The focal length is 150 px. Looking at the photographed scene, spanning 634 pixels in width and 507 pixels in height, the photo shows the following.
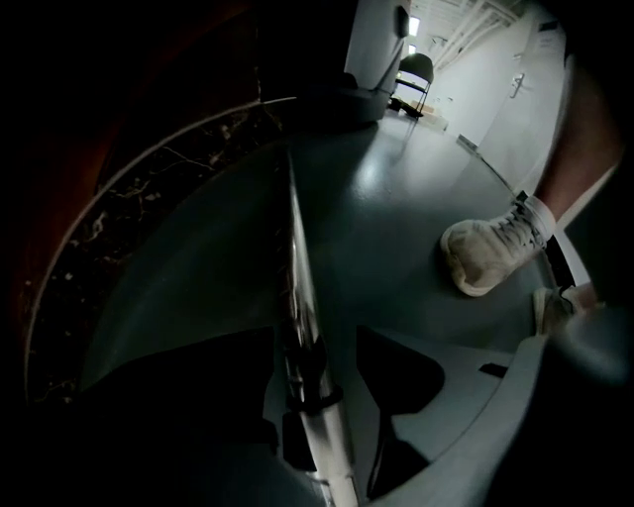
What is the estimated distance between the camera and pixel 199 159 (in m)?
0.183

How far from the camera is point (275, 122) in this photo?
261mm
